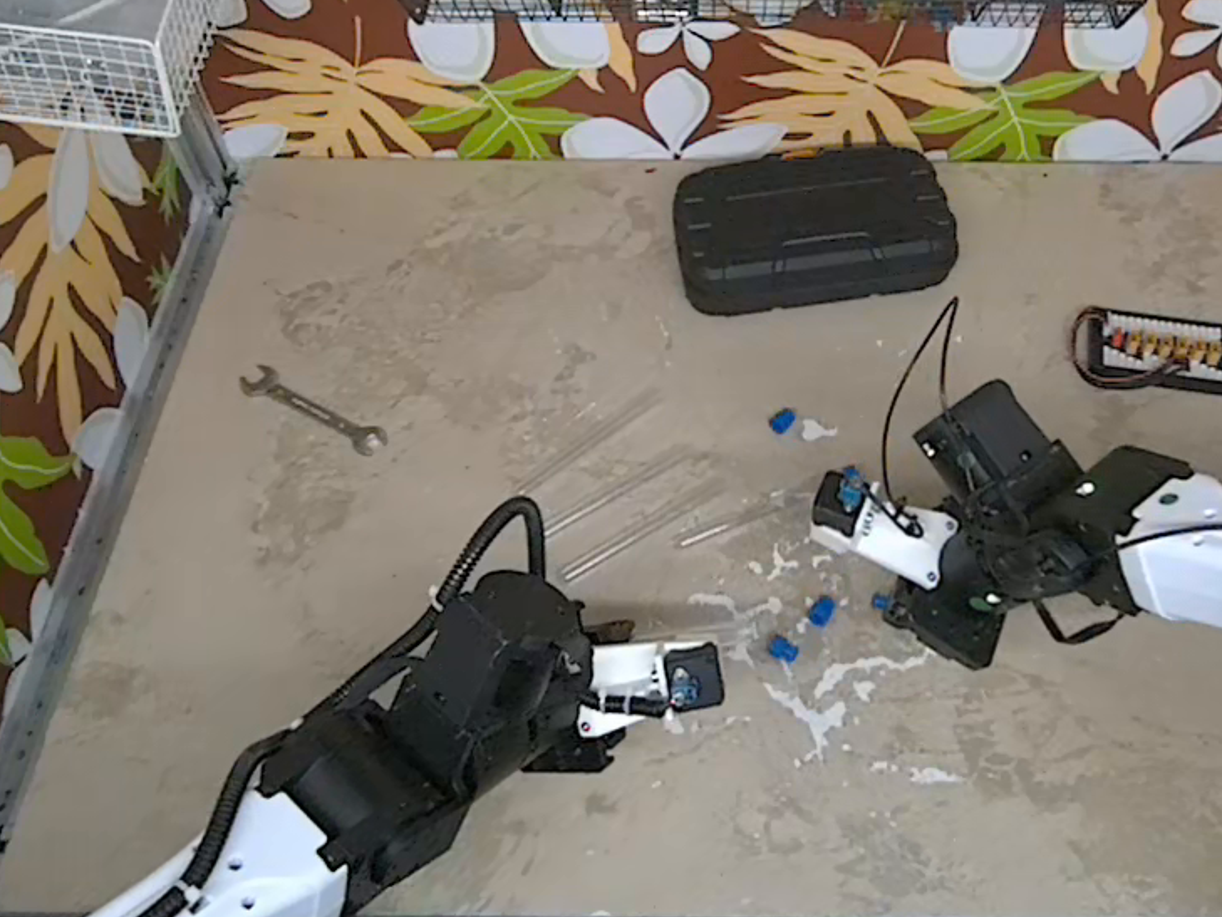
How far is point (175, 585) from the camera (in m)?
0.952
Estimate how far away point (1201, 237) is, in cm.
118.2
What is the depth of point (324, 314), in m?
1.121
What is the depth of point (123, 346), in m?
1.106
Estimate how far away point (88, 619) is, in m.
0.958
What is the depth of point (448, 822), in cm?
60.4
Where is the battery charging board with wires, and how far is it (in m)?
(1115, 344), 1.079 m
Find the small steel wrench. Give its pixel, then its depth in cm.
(265, 381), 107.6 cm
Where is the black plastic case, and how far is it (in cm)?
(793, 227), 110.2 cm
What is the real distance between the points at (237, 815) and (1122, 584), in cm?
44.0
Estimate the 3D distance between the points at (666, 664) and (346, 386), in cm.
49.5
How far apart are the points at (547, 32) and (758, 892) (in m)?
0.751
